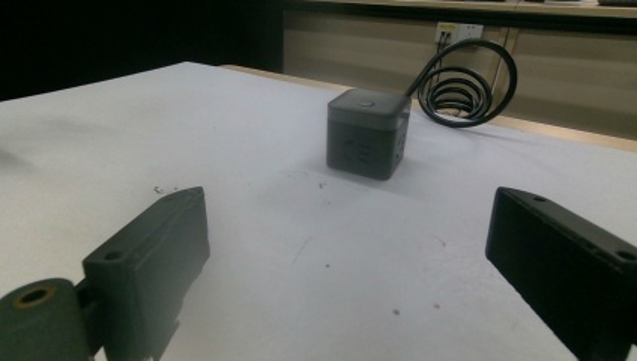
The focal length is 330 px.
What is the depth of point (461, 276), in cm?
18.5
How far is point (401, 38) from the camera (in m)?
1.433
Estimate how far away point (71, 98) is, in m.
0.449
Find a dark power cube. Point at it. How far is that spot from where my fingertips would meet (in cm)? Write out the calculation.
Where the fingertips would meet: at (343, 199), depth ≈ 11.2 cm
Dark power cube: at (368, 115), depth ≈ 24.9 cm
Forward = object depth − fingertip depth = 24.9 − 11.2 = 13.7 cm
Right of the fingertips ≈ 3.0 cm
Down from the fingertips ≈ -5.6 cm
Distance = √(forward² + right² + down²) = √(13.7² + 3.0² + (-5.6)²) = 15.1 cm
